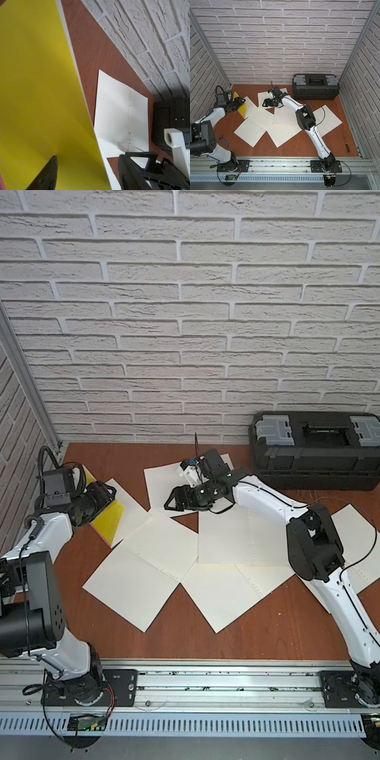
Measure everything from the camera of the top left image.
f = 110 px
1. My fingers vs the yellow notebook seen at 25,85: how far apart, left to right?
Around 2.2 in left.
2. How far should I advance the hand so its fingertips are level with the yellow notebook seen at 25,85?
Around 1.0 in forward.
